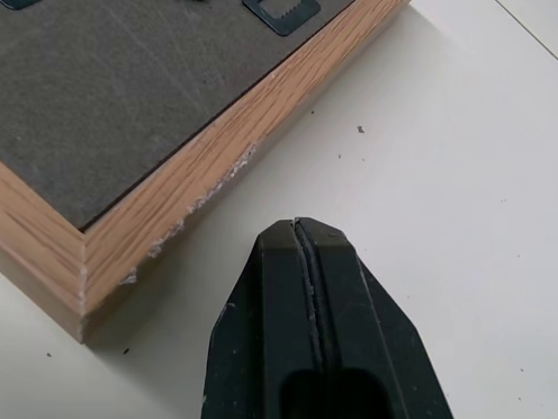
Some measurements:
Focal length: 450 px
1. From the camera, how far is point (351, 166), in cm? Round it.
13
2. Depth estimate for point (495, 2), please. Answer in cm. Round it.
22
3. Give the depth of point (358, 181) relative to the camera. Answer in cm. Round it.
13
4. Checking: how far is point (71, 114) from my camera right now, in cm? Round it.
8
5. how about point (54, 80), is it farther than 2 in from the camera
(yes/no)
Yes.
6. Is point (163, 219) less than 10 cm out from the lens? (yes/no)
Yes.
